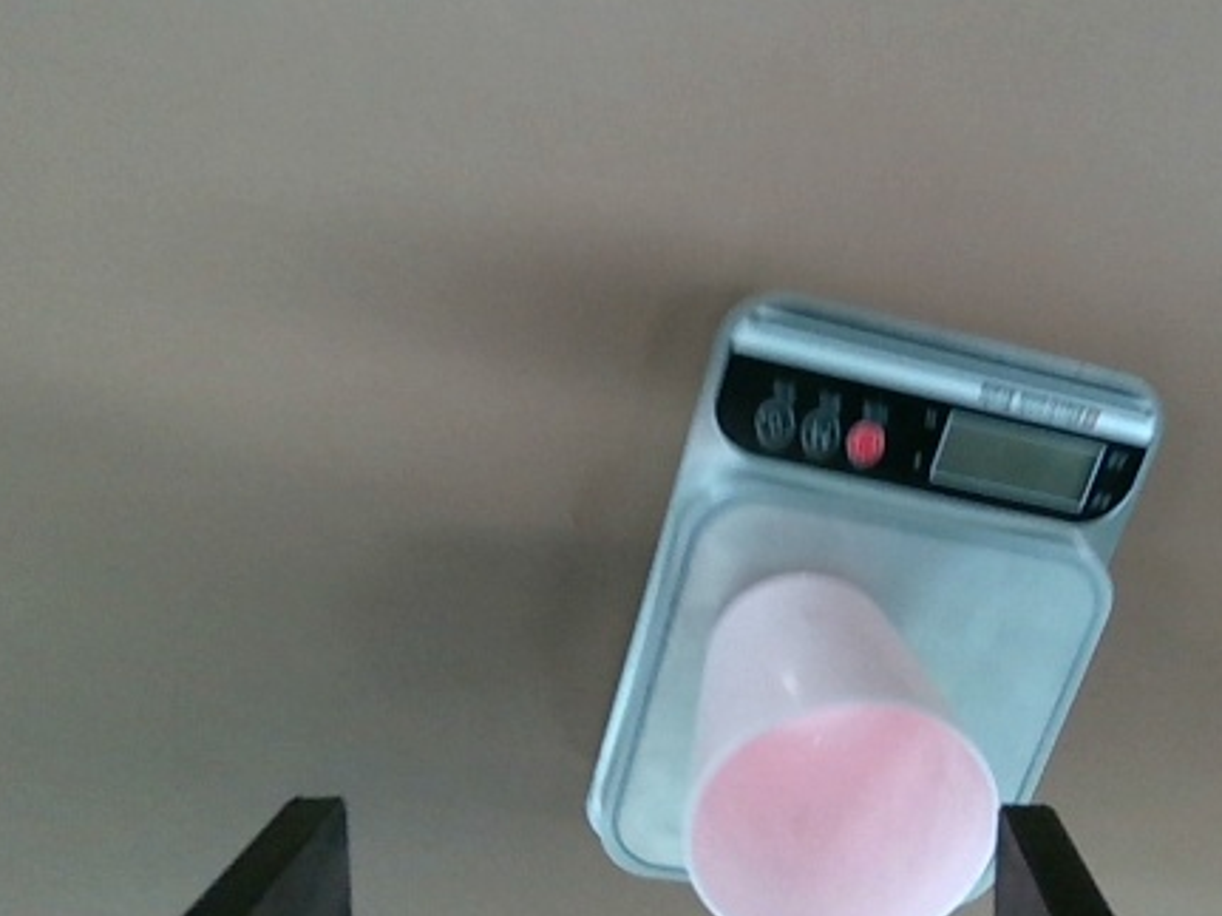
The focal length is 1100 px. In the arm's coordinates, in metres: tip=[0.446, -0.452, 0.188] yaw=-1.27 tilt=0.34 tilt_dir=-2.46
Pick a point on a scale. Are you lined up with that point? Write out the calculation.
Scale: pixel (954, 472)
Spot straight below the gripper: (628, 374)
Gap right in the picture ≈ 0.099 m
Gap up in the picture ≈ -0.032 m
Picture right, in the arm's axes = (cos(yaw), sin(yaw)) = (cos(-1.27), sin(-1.27)) = (0.296, -0.955)
Picture up, in the arm's axes = (-sin(yaw), cos(yaw)) = (0.955, 0.296)
Move = gap right × picture right + gap up × picture up = 0.099 × (0.296, -0.955) + (-0.032) × (0.955, 0.296) = (-0.001, -0.104) m
New position = tip + move = (0.446, -0.452) + (-0.001, -0.104) = (0.445, -0.556) m
Length of the move = √((-0.001)² + (-0.104)²) = 0.104 m
Lined up (within 0.02 m)? 0.104 ≥ 0.02, so no
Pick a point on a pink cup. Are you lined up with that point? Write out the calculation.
Pink cup: pixel (783, 866)
Spot straight below the gripper: (628, 374)
Gap right in the picture ≈ 0.027 m
Gap up in the picture ≈ -0.079 m
Picture right, in the arm's axes = (cos(yaw), sin(yaw)) = (cos(-1.27), sin(-1.27)) = (0.296, -0.955)
Picture up, in the arm's axes = (-sin(yaw), cos(yaw)) = (0.955, 0.296)
Move = gap right × picture right + gap up × picture up = 0.027 × (0.296, -0.955) + (-0.079) × (0.955, 0.296) = (-0.067, -0.049) m
New position = tip + move = (0.446, -0.452) + (-0.067, -0.049) = (0.379, -0.501) m
Length of the move = √((-0.067)² + (-0.049)²) = 0.083 m
Lined up (within 0.02 m)? 0.083 ≥ 0.02, so no
